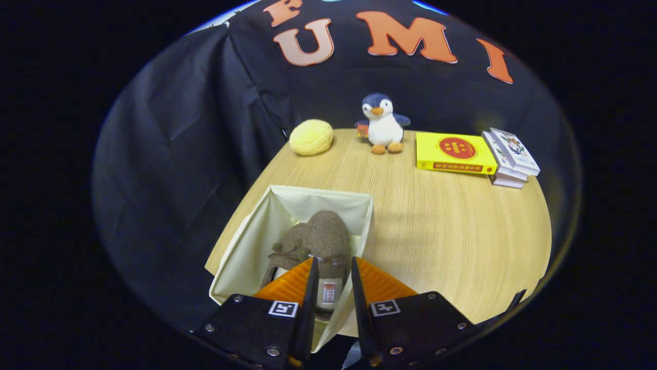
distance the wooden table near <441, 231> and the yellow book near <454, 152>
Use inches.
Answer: 11.5
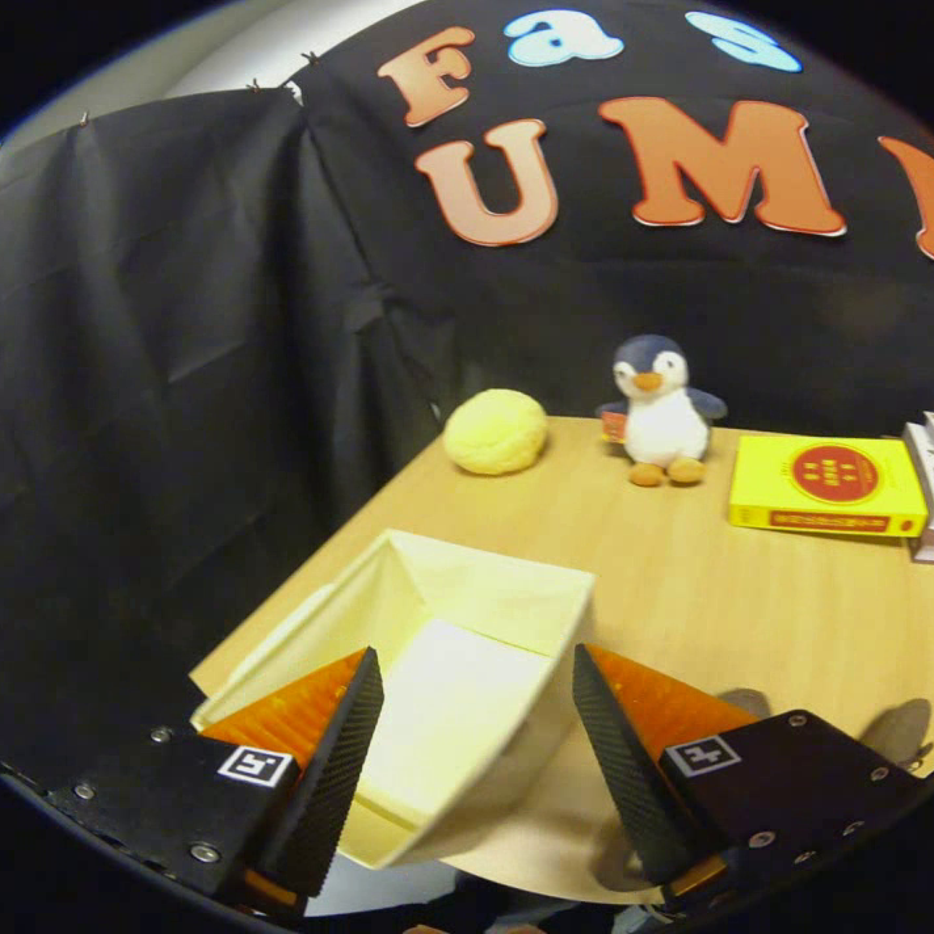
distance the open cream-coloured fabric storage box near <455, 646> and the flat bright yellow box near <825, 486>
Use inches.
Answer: 19.3
